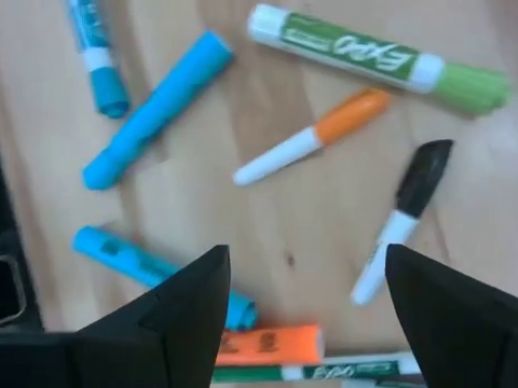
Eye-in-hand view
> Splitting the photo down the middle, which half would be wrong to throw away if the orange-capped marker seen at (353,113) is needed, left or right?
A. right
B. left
A.
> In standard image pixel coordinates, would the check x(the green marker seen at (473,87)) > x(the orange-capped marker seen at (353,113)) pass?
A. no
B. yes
B.
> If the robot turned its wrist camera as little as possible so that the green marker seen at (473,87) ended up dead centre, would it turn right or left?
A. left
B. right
B.
